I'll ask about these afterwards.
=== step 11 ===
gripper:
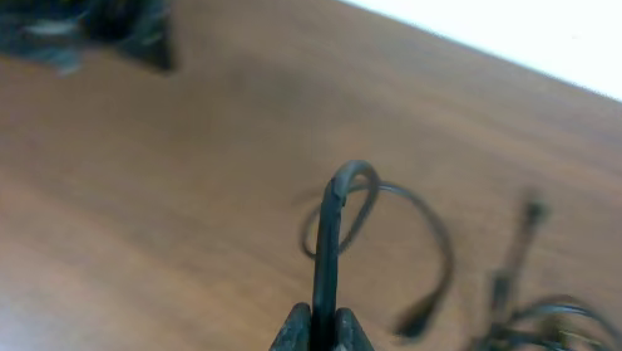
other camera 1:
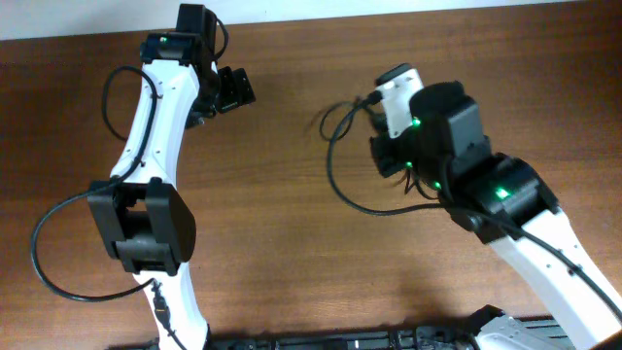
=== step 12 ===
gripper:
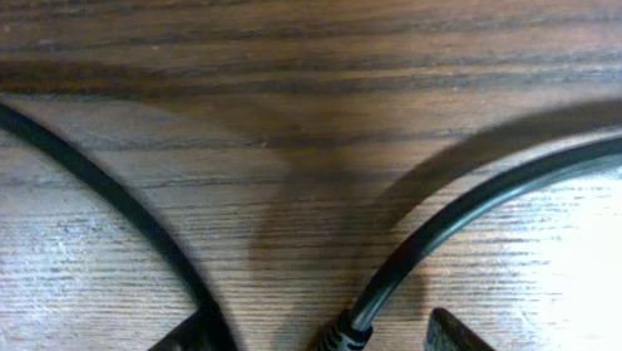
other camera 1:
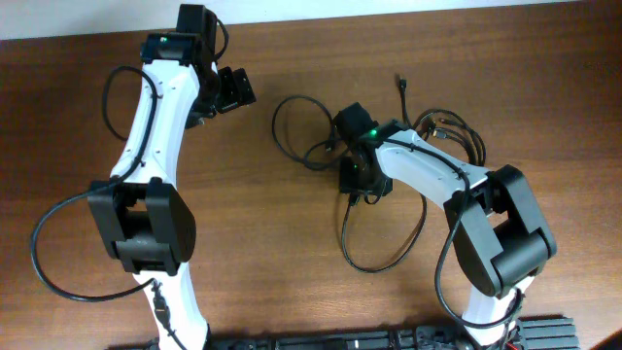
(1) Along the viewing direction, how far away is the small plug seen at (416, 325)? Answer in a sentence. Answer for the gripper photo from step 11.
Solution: I'd estimate 37.6 cm.
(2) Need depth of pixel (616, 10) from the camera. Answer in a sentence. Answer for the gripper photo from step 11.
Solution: Pixel (616, 10) sits about 40.8 cm away.
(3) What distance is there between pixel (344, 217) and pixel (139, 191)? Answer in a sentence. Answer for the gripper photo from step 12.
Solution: My estimate is 4.9 cm.
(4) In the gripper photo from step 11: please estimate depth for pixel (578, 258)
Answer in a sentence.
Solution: I'd say 40.2 cm.
